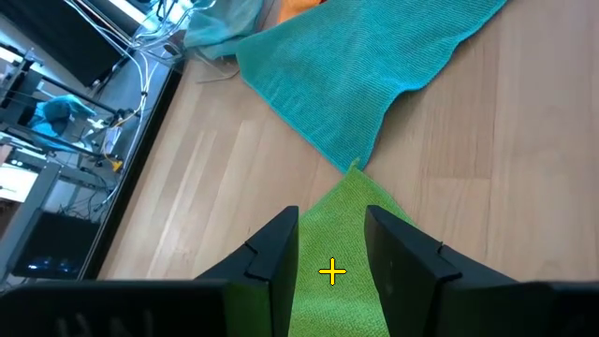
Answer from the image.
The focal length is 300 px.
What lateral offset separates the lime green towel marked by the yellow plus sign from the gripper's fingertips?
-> Right 13 mm
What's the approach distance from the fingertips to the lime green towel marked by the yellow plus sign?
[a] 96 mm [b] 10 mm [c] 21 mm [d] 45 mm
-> a
